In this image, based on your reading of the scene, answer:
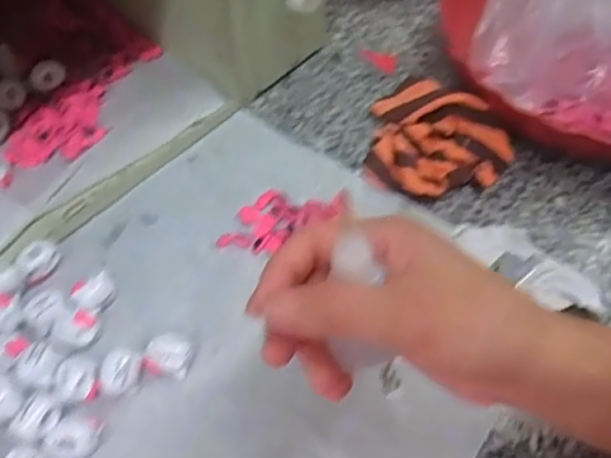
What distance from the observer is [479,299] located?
0.691ft

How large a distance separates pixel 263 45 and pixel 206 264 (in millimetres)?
182

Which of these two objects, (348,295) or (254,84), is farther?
(254,84)

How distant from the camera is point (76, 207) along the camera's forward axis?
1.274ft

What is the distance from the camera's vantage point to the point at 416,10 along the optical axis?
0.531 metres

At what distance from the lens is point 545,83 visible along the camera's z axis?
0.434 metres

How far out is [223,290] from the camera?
35.6 centimetres

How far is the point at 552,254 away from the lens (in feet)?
1.231

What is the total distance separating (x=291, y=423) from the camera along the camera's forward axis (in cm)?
30.8

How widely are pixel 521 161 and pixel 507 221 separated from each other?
0.059m

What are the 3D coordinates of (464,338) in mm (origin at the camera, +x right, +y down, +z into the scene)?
(59, 41, 211)

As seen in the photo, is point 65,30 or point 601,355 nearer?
point 601,355

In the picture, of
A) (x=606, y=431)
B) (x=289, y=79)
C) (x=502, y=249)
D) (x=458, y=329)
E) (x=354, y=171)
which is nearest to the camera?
(x=458, y=329)

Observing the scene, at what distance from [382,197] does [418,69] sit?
0.151m

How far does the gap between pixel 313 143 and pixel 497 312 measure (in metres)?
0.251

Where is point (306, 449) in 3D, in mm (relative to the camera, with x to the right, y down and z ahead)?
(0, 117, 301)

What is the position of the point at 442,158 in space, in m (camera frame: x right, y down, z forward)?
(0.100, -0.051, 0.412)

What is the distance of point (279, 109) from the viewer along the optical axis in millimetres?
454

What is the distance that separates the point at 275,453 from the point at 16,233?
0.690 ft

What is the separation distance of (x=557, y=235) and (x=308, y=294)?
0.776 ft

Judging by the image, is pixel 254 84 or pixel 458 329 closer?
pixel 458 329

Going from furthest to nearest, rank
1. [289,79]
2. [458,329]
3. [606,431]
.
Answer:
[289,79] → [606,431] → [458,329]

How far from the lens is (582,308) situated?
345 millimetres
